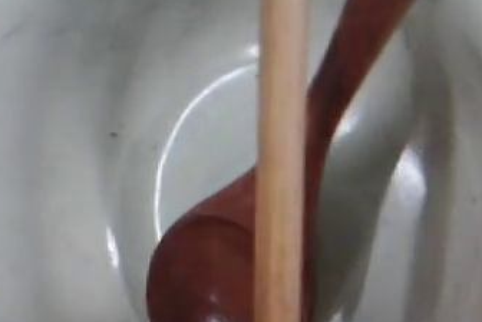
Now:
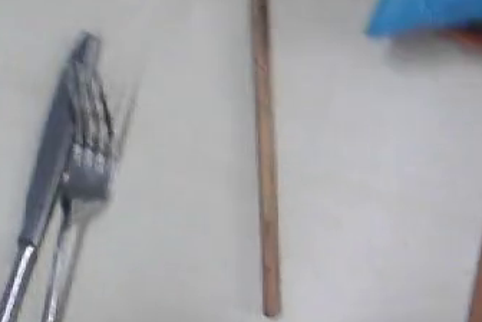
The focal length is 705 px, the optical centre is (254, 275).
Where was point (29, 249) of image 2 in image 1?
out of view
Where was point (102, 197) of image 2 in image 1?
out of view
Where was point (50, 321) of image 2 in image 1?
out of view
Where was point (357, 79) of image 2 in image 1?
out of view
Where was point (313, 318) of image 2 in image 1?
out of view
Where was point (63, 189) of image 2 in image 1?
out of view
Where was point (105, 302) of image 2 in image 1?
out of view
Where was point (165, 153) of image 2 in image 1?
out of view
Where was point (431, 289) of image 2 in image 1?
out of view
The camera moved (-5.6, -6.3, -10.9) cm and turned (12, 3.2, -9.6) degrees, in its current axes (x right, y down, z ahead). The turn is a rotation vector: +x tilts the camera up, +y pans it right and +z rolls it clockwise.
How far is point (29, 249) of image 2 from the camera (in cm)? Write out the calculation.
Same point in image 1: out of view, so can't triangulate
Estimated depth ≈ 34.2 cm
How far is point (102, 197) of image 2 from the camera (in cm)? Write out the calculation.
Same point in image 1: out of view, so can't triangulate
Estimated depth ≈ 32.5 cm
